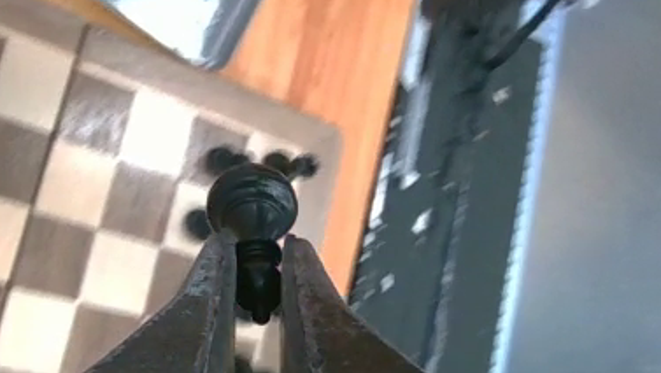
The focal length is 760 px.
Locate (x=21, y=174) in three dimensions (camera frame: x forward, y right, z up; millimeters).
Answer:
(288, -121, 5)

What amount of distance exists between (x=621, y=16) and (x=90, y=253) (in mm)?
457

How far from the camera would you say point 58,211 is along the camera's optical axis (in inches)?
11.69

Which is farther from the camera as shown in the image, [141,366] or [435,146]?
[435,146]

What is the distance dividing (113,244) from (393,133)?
0.193m

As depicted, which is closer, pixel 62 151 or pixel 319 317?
pixel 319 317

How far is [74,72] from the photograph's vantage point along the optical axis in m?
0.303

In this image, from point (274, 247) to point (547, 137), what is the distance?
1.385ft

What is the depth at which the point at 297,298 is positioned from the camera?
10.9cm

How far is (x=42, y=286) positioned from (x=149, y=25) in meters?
0.132

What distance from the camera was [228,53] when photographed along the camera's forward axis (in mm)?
366

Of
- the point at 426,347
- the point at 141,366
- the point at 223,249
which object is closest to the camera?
the point at 141,366

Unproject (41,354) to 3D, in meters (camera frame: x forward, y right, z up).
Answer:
(0.291, -0.114, -0.066)

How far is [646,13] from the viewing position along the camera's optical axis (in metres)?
0.616

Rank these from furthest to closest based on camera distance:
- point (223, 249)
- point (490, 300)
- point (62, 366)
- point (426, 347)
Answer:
point (490, 300) → point (426, 347) → point (62, 366) → point (223, 249)

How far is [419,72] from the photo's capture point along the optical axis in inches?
18.18

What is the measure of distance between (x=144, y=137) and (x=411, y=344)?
0.693 feet

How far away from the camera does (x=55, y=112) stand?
0.297 meters

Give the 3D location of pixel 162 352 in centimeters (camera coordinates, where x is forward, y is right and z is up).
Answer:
(8.8, -2.0, -1.9)

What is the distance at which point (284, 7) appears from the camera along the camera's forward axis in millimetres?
402

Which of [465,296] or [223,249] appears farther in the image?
[465,296]

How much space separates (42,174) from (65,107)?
0.029 metres

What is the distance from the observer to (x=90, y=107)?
1.006 feet
